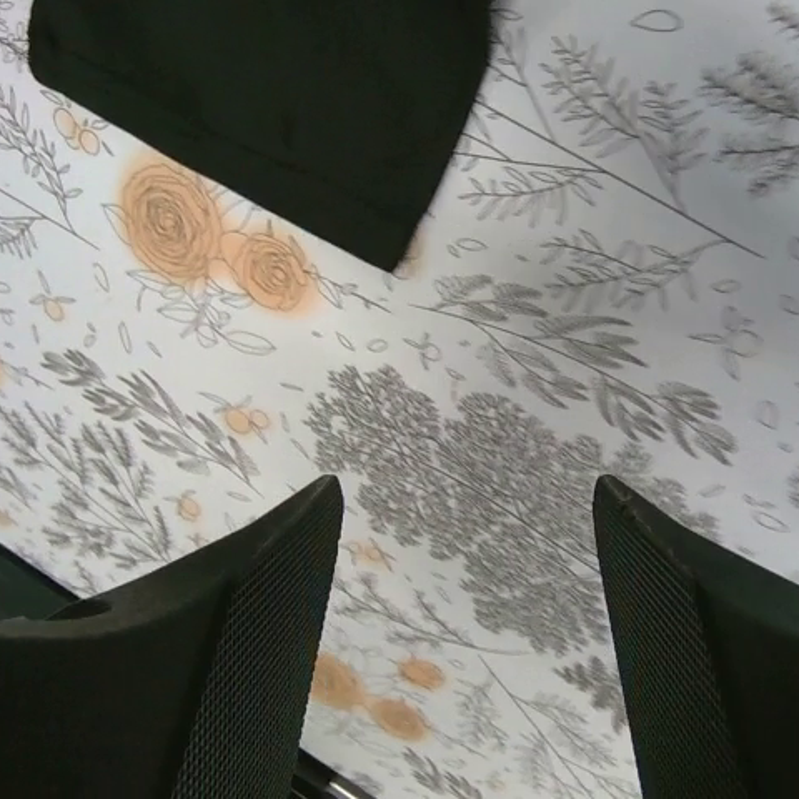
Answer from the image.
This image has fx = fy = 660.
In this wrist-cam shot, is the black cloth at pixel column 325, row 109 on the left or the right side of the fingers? left
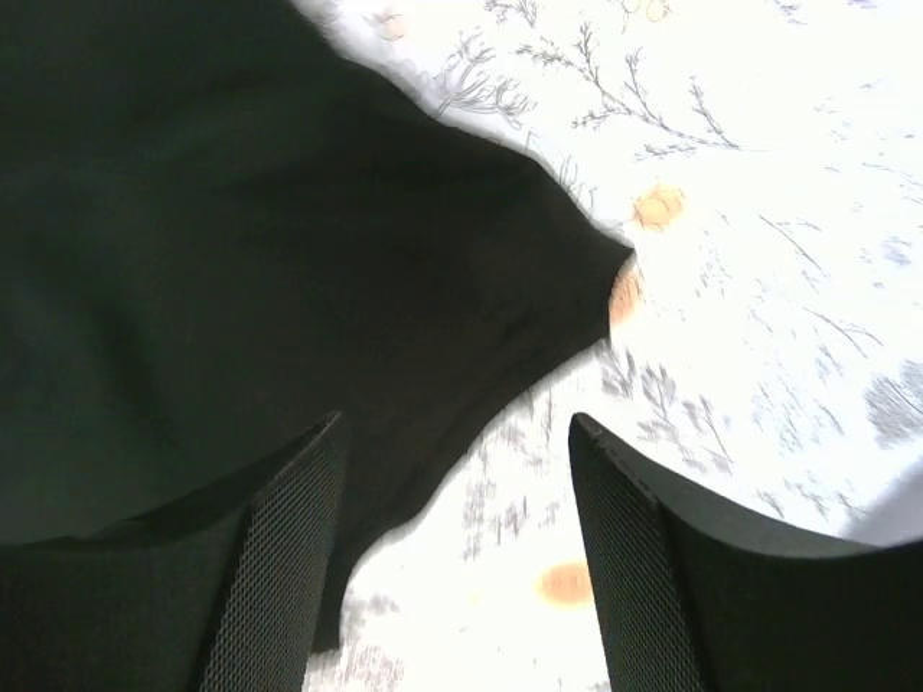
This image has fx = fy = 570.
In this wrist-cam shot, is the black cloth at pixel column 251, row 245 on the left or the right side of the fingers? left
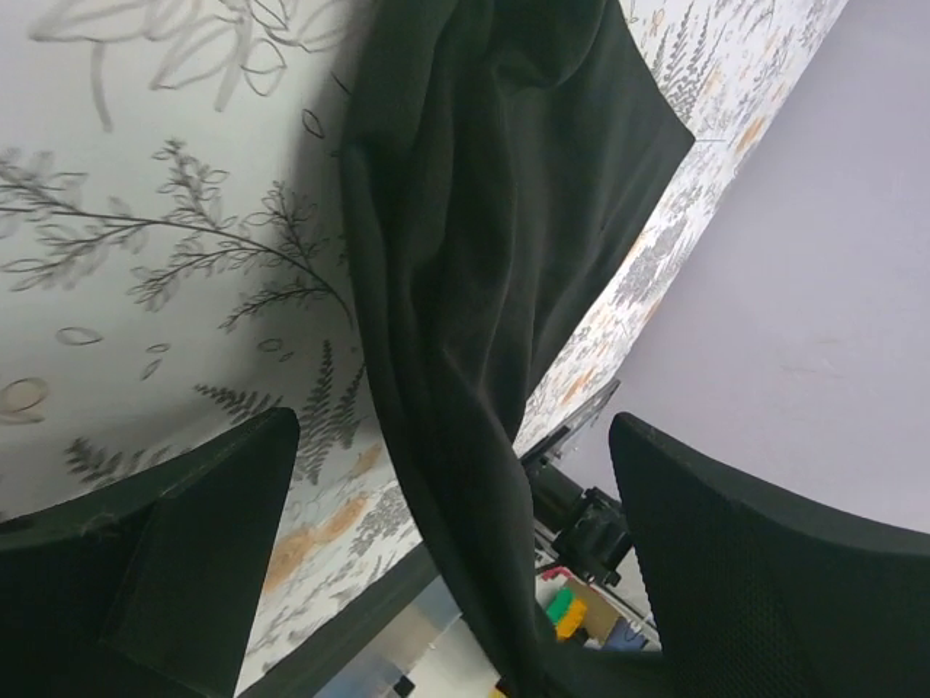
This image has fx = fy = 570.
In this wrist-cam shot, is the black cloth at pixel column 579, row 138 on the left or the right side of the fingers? right
